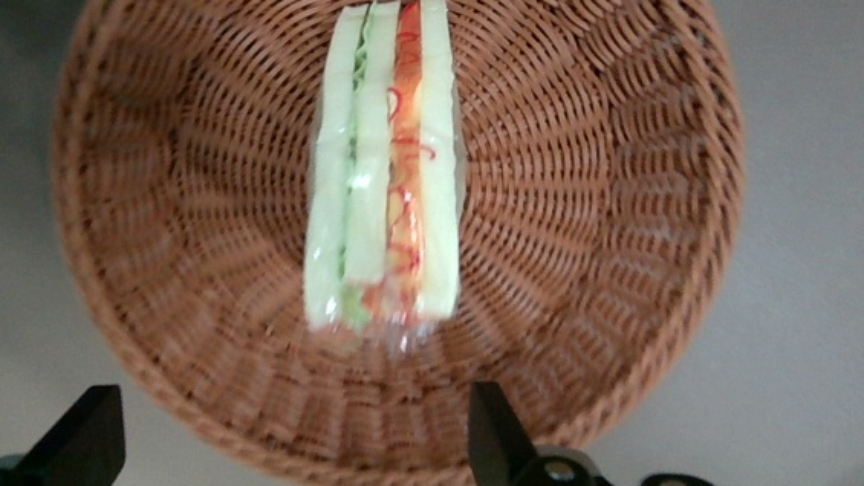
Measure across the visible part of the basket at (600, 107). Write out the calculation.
True size ≈ 28.9 cm
Opposite edges: (54, 165), (740, 165)
Size in pixels = 740 - 54 = 686 px
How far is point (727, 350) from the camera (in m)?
0.32
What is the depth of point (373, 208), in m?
0.20
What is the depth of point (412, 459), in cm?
28.4
